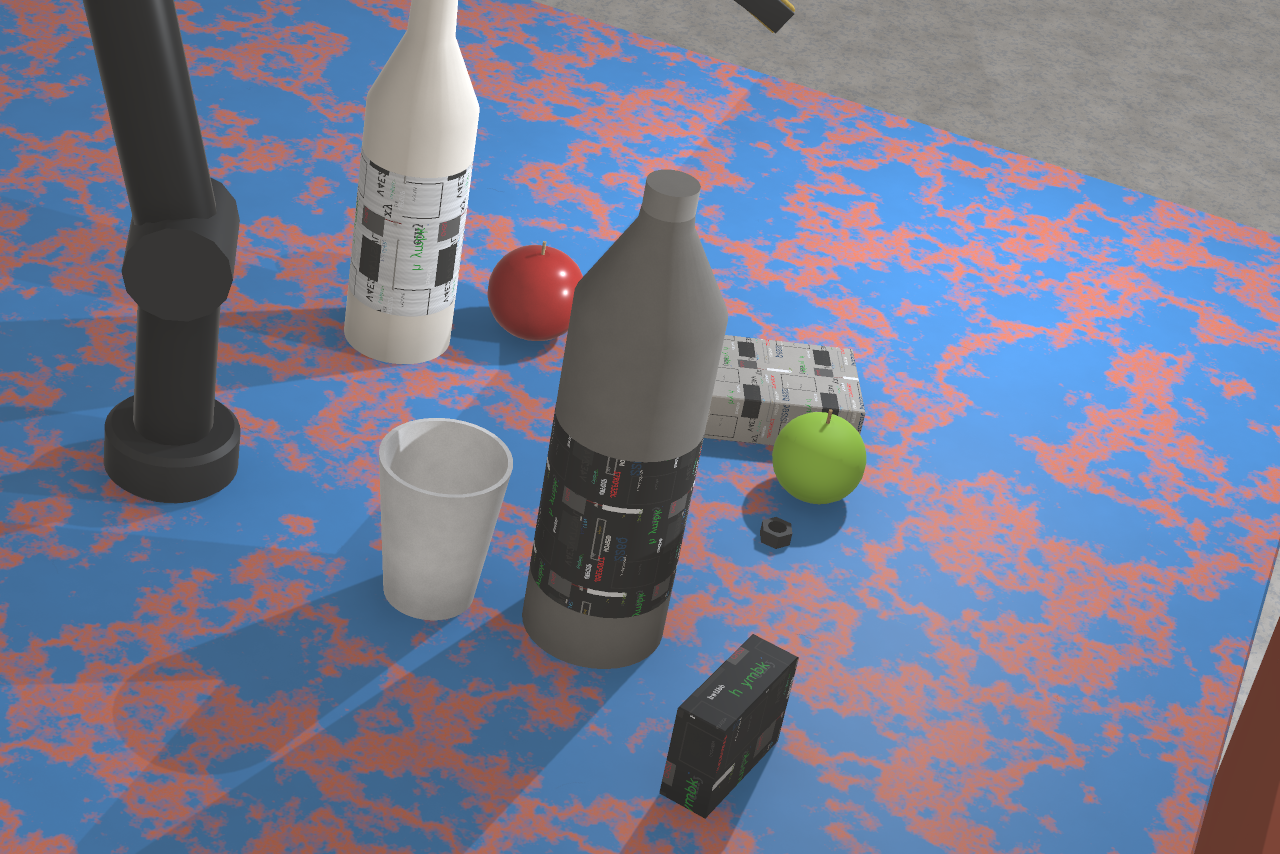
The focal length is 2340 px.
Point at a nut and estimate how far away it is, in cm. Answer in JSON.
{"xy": [776, 532], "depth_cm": 153.3}
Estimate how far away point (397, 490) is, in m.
1.365
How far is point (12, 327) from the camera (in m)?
1.609
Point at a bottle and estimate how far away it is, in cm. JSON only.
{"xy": [626, 436], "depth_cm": 131.3}
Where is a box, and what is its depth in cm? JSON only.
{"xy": [728, 725], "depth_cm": 128.5}
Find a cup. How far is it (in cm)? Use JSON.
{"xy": [437, 525], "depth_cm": 137.0}
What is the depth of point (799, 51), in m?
3.964
